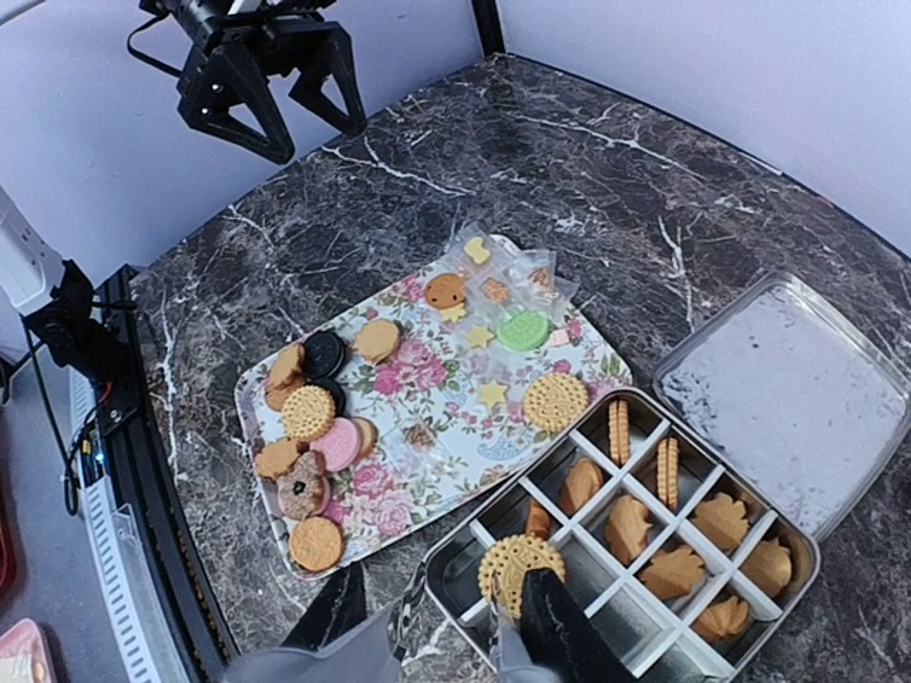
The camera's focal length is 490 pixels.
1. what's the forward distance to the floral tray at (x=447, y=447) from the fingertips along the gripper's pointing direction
23.0 cm.
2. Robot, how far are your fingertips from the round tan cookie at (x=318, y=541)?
27.5 cm.
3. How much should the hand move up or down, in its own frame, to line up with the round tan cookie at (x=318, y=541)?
Down by 19.0 cm.
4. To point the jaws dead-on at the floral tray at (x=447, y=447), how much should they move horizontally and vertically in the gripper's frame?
Right by 0.3 cm / down by 13.9 cm.
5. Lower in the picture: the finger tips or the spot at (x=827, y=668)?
The spot at (x=827, y=668).
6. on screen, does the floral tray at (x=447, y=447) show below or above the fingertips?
Above.
